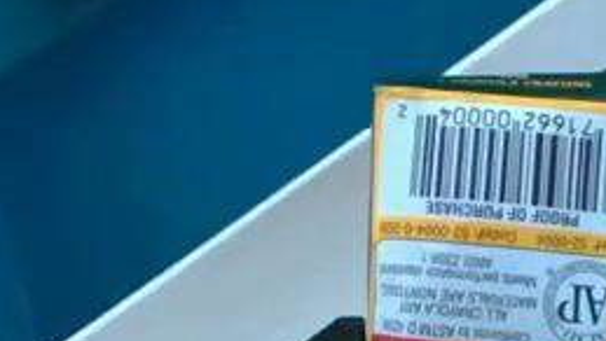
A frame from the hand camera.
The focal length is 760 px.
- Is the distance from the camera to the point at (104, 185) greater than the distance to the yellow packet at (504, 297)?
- Yes
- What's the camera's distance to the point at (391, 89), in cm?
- 9.3 cm
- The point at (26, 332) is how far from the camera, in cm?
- 24.0 cm
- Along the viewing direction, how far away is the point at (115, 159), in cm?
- 26.2 cm
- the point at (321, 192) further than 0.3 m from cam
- No
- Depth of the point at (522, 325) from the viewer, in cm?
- 8.7 cm
